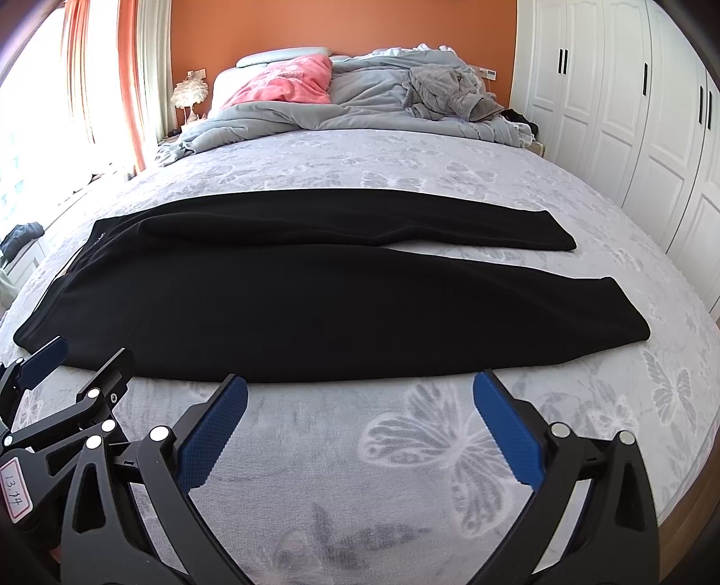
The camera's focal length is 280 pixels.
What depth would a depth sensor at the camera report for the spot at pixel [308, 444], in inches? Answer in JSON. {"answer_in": 6.3}
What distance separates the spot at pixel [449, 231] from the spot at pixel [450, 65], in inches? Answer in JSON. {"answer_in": 67.5}
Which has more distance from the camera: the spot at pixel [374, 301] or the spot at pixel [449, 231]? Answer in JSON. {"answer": "spot at pixel [449, 231]"}
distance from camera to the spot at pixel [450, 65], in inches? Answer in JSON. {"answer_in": 49.1}
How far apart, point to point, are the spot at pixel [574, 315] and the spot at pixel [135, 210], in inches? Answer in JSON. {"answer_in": 30.5}
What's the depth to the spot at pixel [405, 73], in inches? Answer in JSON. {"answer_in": 43.8}
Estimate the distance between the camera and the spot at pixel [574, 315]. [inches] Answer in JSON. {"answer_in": 9.2}
